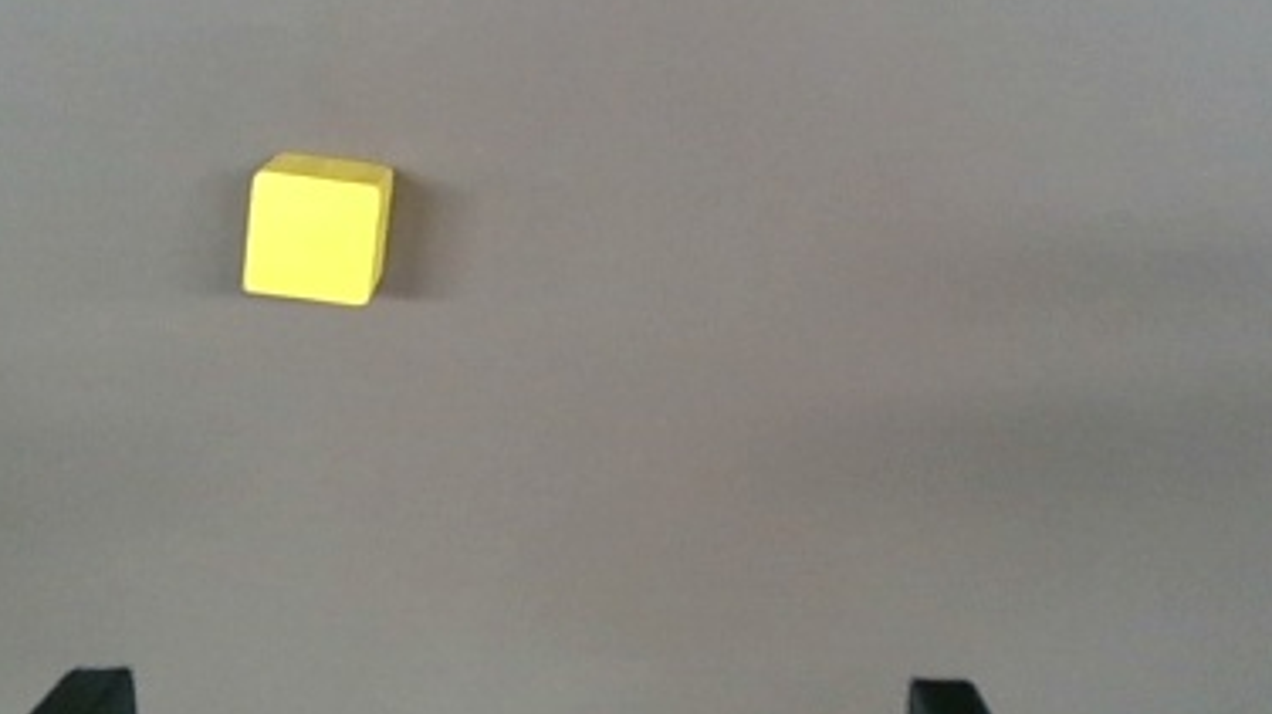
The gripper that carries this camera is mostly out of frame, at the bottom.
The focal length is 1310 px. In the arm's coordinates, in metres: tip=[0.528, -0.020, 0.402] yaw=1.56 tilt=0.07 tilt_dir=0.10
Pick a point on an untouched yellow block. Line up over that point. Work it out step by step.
Untouched yellow block: pixel (316, 245)
Going straight down, the gripper lands at: (578, 198)
Gap right in the picture ≈ -0.103 m
Gap up in the picture ≈ -0.009 m
Picture right, in the arm's axes = (cos(yaw), sin(yaw)) = (cos(1.56), sin(1.56)) = (0.011, 1.000)
Picture up, in the arm's axes = (-sin(yaw), cos(yaw)) = (-1.000, 0.011)
Move = gap right · picture right + gap up · picture up = -0.103 · (0.011, 1.000) + (-0.009) · (-1.000, 0.011) = (0.008, -0.103) m
Goal = tip + move = (0.528, -0.020) + (0.008, -0.103) = (0.536, -0.123) m
Distance to move = √(0.008² + (-0.103)²) = 0.103 m
Lined up already (within 0.02 m)? 0.103 ≥ 0.02, so no
